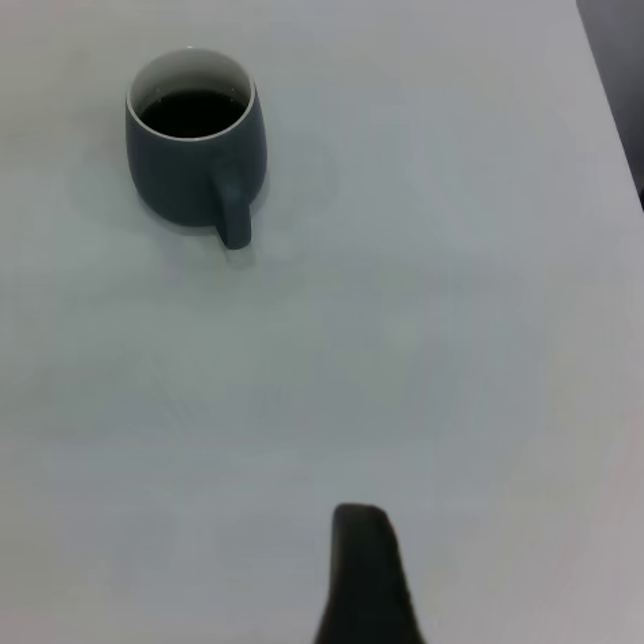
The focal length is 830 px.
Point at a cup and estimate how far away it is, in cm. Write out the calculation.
Position in the image: (201, 178)
Edges: (196, 48), (196, 225)
Span in pixels = 225 - 48 = 177 px
Actual span: about 12.3 cm
Depth = focal length * actual span / span in pixels = 830 * 12.3 / 177 = 57.7 cm
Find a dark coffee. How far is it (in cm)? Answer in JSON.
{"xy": [186, 115], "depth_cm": 58.5}
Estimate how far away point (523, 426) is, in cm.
51.6
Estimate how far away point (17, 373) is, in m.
0.53
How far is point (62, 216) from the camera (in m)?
0.59
